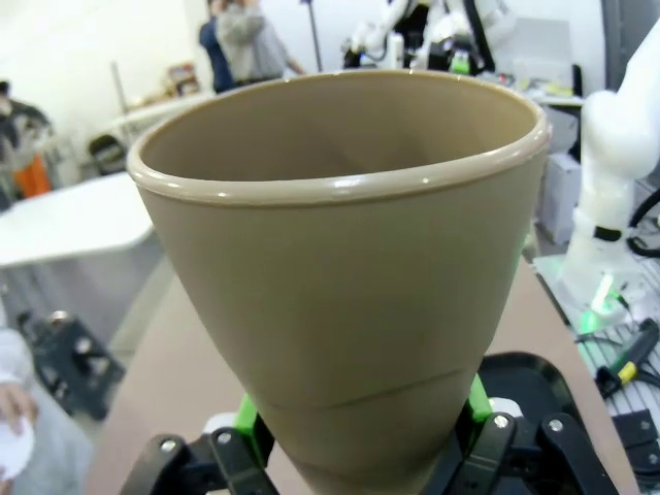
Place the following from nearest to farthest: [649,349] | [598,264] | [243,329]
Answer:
[243,329]
[649,349]
[598,264]

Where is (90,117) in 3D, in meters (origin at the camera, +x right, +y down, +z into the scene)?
(-2.913, -1.659, 3.731)

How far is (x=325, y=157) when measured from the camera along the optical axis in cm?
10.9

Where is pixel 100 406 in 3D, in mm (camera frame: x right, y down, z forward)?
(-1024, 685, 1371)

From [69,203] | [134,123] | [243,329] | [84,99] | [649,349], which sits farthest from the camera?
[84,99]

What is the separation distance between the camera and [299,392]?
0.071 m

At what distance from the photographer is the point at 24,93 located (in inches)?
127.39

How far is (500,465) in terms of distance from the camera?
2.97 inches

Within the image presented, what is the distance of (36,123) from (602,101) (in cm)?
365.6

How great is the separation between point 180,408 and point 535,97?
2175mm

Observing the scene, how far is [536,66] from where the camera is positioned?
1.676 metres

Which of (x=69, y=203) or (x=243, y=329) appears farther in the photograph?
(x=69, y=203)

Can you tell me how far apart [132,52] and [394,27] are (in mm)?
3356

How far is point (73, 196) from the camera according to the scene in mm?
1208

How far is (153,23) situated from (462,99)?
15.239 ft

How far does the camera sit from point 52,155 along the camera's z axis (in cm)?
380.4

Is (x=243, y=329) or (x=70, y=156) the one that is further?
(x=70, y=156)

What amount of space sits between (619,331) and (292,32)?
2.644 meters

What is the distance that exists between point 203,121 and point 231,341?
0.177ft

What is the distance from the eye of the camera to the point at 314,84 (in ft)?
0.326

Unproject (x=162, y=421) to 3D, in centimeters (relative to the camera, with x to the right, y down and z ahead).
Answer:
(-19.9, 19.9, 38.8)

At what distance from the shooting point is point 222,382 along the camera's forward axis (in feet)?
1.423

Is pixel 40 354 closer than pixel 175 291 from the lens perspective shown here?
No
